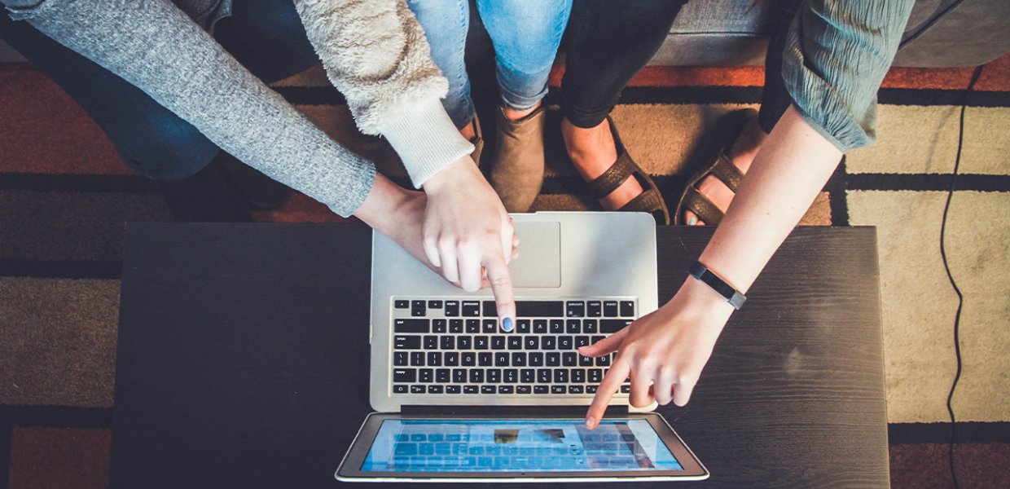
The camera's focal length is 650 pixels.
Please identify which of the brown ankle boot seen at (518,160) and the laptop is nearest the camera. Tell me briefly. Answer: The laptop, it seems.
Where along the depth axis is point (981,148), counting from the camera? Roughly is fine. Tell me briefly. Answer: Around 1.16 m.
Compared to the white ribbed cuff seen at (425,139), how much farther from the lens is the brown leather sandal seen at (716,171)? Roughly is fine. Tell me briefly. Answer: 0.44 m.
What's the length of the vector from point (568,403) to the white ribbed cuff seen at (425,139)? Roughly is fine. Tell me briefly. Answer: Straight line: 0.31 m.
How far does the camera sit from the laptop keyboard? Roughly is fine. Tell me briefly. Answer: About 0.69 m.
